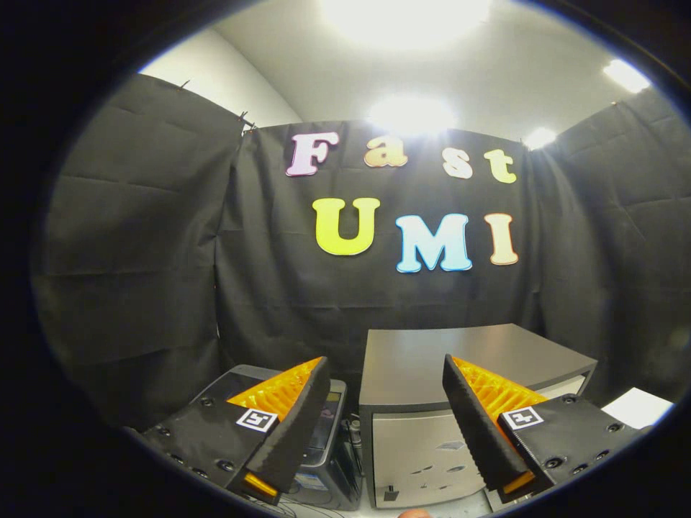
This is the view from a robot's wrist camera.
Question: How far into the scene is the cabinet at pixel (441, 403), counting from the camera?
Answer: It's roughly 8.6 inches from the lens.

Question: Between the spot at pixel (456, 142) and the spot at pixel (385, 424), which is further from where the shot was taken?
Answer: That's the spot at pixel (456, 142).

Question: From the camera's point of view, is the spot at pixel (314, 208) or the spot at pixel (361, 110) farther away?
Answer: The spot at pixel (361, 110) is further away.

